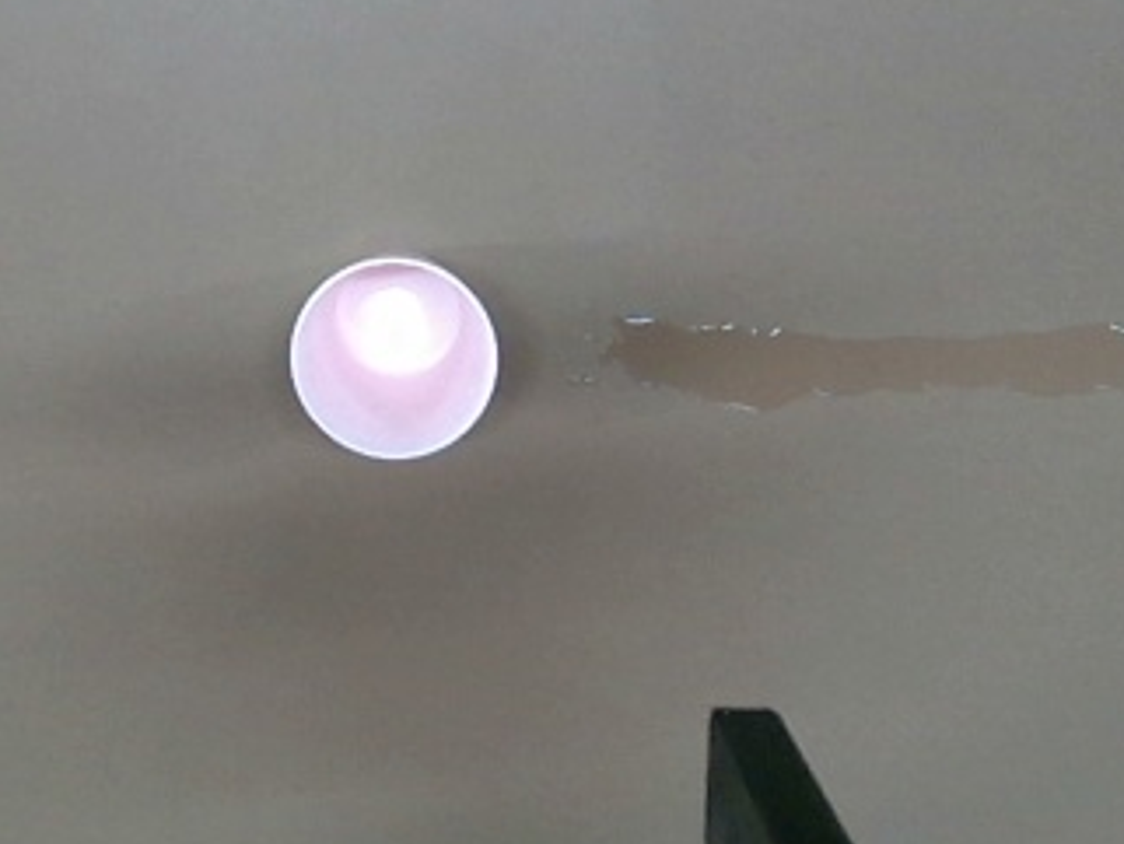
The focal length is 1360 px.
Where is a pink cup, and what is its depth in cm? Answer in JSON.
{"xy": [393, 358], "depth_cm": 57.8}
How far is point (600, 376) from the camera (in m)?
0.588
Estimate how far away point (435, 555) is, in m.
0.599
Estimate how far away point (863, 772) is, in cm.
61.2
